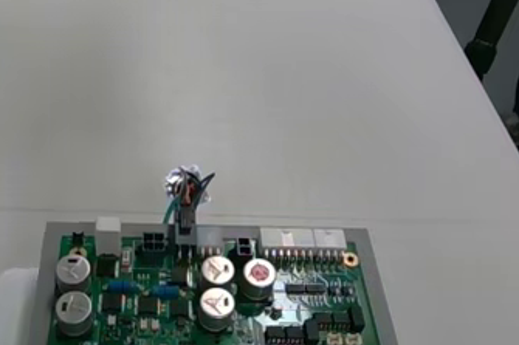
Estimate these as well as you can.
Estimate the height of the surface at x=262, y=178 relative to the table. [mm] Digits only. 0
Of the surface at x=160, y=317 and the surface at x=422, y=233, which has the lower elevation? surface at x=422, y=233
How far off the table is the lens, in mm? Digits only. 428
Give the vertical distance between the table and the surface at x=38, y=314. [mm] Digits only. 140
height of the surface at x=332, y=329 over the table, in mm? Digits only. 142
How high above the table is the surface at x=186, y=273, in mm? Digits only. 145
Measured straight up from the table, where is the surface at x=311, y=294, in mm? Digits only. 143
